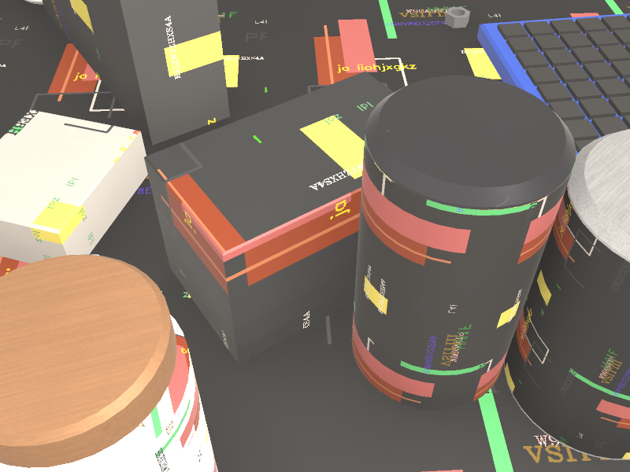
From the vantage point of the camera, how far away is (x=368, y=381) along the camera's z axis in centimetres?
28.1

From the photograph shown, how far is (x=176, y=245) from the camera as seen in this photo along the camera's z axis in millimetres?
297

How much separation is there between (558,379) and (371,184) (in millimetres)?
103

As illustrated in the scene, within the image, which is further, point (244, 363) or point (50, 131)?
point (50, 131)

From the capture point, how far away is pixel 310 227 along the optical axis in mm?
261

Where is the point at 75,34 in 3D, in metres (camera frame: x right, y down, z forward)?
(-0.164, -0.139, 0.459)

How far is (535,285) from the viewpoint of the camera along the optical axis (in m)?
0.245

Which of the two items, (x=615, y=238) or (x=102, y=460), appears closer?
(x=102, y=460)

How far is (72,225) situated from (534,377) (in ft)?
0.710

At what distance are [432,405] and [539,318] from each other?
5.8 centimetres

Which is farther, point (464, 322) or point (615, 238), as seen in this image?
point (464, 322)

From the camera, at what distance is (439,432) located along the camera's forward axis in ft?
0.885

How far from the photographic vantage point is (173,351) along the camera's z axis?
0.180 meters

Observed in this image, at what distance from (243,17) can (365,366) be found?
32.8 cm

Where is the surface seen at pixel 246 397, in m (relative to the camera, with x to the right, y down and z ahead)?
(-0.029, 0.068, 0.281)

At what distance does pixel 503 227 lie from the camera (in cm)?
19.7

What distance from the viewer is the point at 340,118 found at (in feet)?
0.976
